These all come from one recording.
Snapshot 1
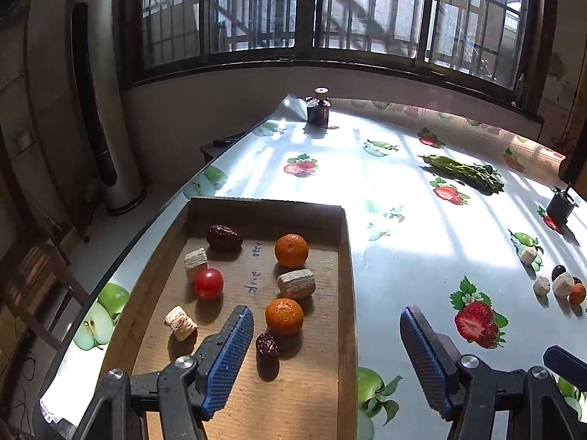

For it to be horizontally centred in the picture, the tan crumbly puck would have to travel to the right.
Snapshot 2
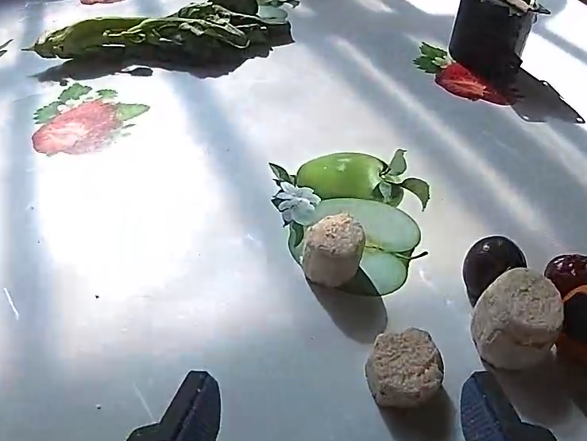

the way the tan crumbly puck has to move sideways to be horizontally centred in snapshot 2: left.
